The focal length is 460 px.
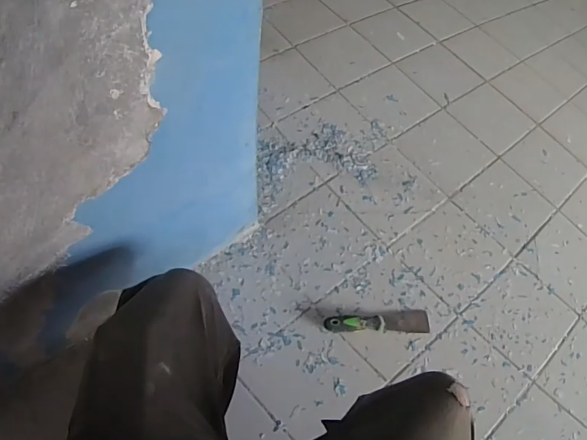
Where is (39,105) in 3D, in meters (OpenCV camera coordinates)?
(-0.282, -0.103, 0.426)

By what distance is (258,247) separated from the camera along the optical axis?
0.945 meters

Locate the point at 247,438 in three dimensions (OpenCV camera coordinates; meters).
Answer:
(-0.106, 0.380, 0.742)

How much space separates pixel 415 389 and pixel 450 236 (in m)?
0.500

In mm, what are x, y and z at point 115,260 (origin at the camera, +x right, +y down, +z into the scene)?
(-309, 75, 740)

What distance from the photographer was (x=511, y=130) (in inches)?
44.27

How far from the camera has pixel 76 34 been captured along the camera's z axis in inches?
15.52

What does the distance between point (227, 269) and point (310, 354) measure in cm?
23.4

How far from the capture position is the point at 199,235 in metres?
0.862

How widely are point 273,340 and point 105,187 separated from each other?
416 millimetres

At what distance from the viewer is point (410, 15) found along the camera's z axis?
4.369ft

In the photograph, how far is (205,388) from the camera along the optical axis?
0.520 metres

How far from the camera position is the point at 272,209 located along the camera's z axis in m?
0.991

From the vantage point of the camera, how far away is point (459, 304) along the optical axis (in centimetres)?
87.1

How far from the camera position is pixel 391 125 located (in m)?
1.108
